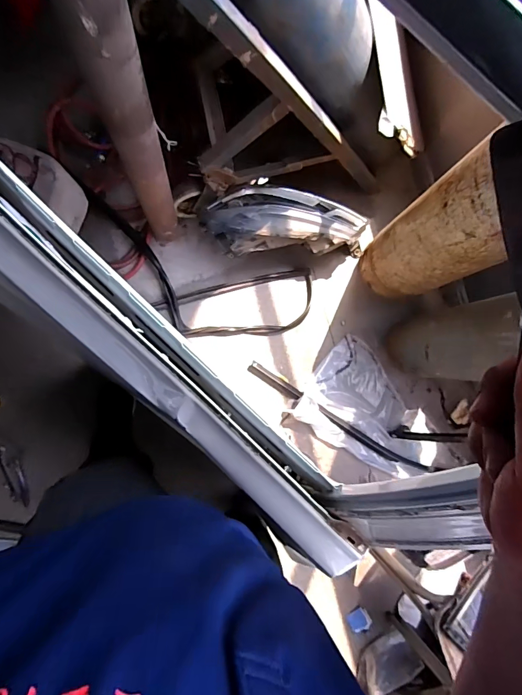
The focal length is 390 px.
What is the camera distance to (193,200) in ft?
4.13

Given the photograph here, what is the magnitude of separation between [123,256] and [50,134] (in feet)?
1.44

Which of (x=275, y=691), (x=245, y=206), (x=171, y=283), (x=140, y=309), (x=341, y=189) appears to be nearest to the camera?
(x=275, y=691)

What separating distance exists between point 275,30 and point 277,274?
0.76 m

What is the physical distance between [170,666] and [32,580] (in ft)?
0.35

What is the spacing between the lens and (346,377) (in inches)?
55.77

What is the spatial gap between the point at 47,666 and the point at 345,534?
45.7cm

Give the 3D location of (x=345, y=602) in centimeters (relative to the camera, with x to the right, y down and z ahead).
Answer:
(29.0, 87.6, 135.2)

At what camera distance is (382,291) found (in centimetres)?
135.5

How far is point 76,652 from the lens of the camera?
157mm

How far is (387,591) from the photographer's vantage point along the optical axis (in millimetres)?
1415

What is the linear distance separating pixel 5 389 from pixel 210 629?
4.406 ft

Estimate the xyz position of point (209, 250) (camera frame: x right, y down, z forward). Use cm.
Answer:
(-18.2, -34.9, 138.2)

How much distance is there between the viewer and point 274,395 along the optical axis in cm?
137.2

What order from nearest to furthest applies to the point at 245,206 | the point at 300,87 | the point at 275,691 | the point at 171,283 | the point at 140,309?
the point at 275,691 < the point at 140,309 < the point at 300,87 < the point at 245,206 < the point at 171,283

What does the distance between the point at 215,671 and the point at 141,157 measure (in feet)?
2.75

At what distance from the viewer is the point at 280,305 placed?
1.40 m

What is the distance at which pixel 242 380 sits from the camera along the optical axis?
136.3 cm

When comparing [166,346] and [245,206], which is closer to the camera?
[166,346]

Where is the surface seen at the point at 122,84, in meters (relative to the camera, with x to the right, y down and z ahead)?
(-0.203, -0.389, 0.567)

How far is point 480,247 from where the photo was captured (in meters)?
0.84

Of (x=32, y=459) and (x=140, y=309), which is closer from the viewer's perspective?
(x=140, y=309)
